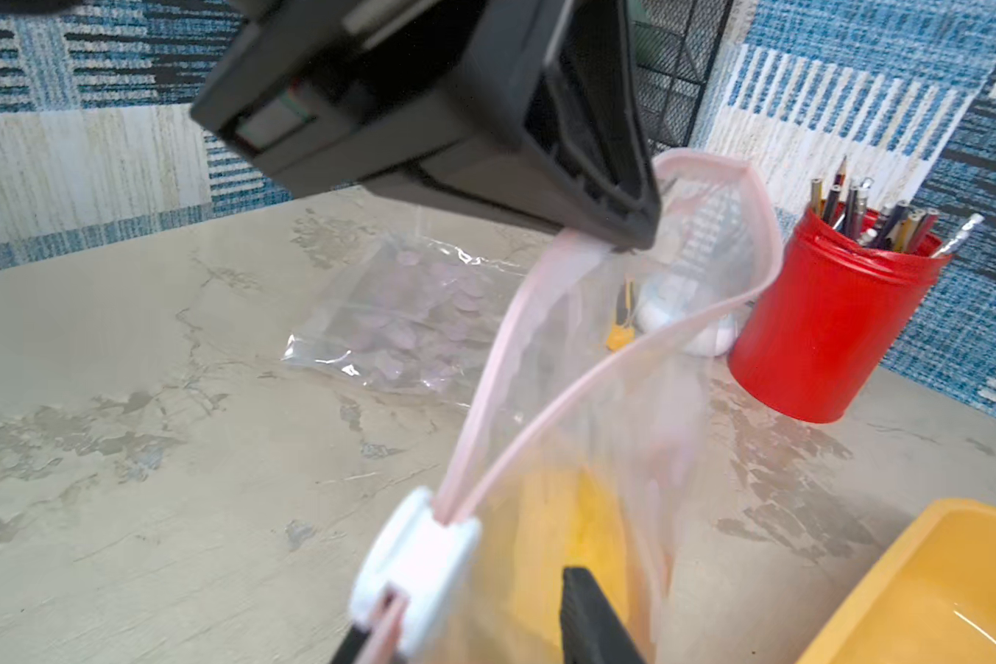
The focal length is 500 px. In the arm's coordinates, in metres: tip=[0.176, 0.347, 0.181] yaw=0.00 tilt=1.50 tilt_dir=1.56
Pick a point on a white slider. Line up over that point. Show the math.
White slider: at (419, 566)
Going straight down, the gripper lands: below the picture
Error right in the picture ~ -0.015 m
Error up in the picture ~ -0.003 m
Picture right, in the arm's axes = (cos(yaw), sin(yaw)) = (cos(0.00), sin(0.00)) = (1.000, 0.000)
Picture up, in the arm's axes = (-sin(yaw), cos(yaw)) = (0.000, 1.000)
Move = error right * picture right + error up * picture up = -0.015 * (1.000, 0.000) + (-0.003) * (0.000, 1.000) = (-0.015, -0.003) m
New position = tip + move = (0.176, 0.347) + (-0.015, -0.003) = (0.161, 0.344) m
Distance to move = sqrt((-0.015)**2 + (-0.003)**2) = 0.015 m
Lined up to begin with (within 0.02 m)? 0.015 < 0.02, so yes
